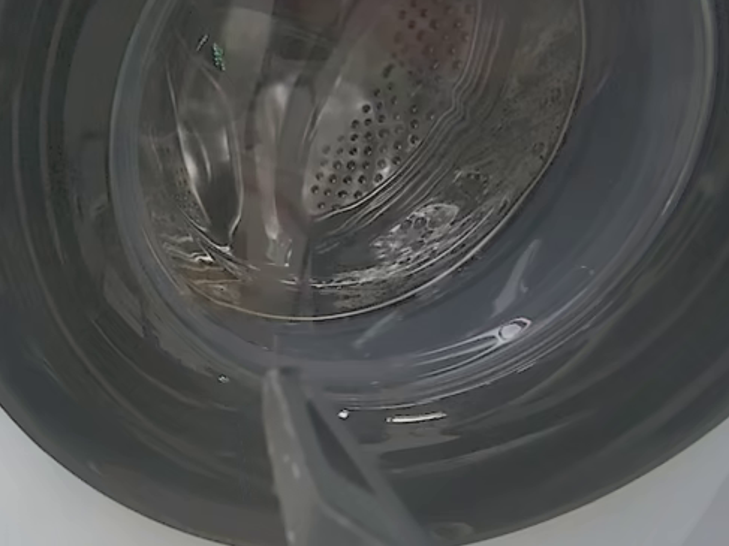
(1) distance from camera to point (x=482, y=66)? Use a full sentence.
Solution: Relative to the camera, point (x=482, y=66) sits at a depth of 44.9 centimeters.
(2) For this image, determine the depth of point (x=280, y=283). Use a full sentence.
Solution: Point (x=280, y=283) has a depth from the camera of 47.2 centimeters.
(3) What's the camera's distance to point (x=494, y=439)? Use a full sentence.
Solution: The range from the camera to point (x=494, y=439) is 49.5 centimeters.
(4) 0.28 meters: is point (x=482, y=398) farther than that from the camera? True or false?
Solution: true
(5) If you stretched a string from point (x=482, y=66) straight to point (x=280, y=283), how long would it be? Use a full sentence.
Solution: Measured point to point, point (x=482, y=66) and point (x=280, y=283) are 16.5 centimeters apart.
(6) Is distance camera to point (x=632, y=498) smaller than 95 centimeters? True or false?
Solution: true
